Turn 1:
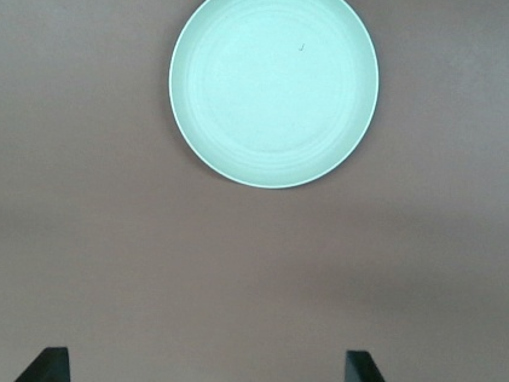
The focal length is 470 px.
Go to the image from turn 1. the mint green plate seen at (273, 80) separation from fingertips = 15.8 in.
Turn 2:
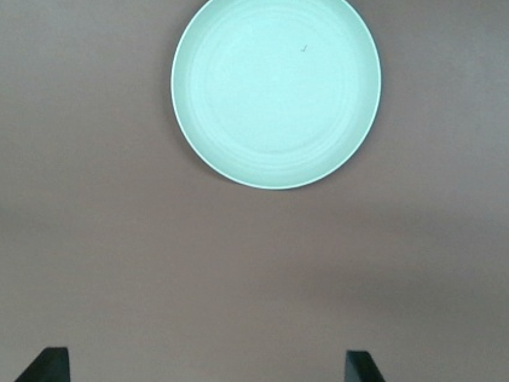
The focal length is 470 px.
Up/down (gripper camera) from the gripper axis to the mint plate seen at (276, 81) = Up.
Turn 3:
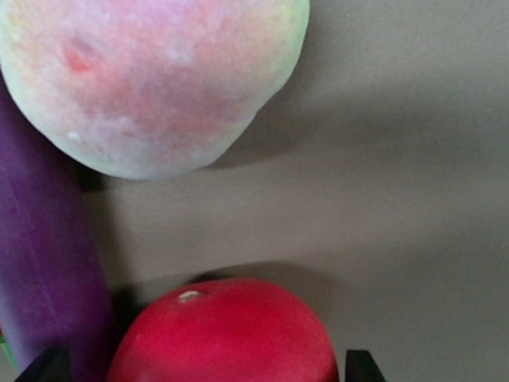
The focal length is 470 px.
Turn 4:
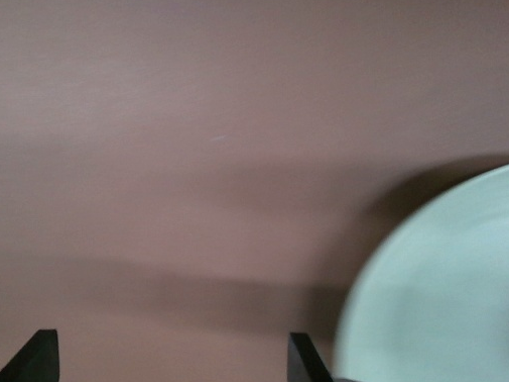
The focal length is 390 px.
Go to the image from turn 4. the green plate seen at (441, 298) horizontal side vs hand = Right.
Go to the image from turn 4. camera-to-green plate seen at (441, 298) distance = 8.7 in.
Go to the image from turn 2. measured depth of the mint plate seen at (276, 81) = 20.4 in.
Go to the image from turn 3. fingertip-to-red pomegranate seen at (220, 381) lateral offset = Right: 0.2 in.
